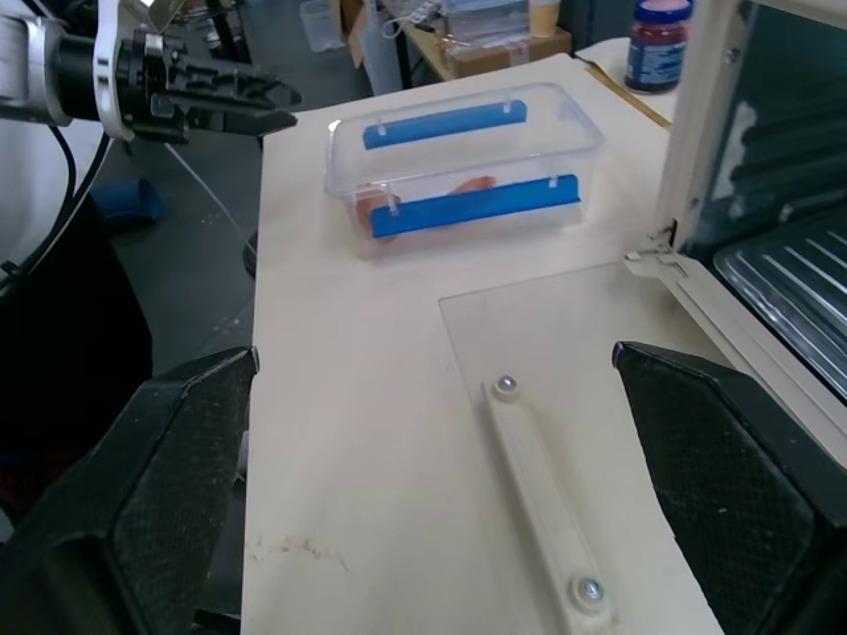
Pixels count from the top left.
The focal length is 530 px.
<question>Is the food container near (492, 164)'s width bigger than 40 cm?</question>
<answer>nope</answer>
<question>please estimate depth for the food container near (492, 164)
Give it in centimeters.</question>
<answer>36.6 cm</answer>
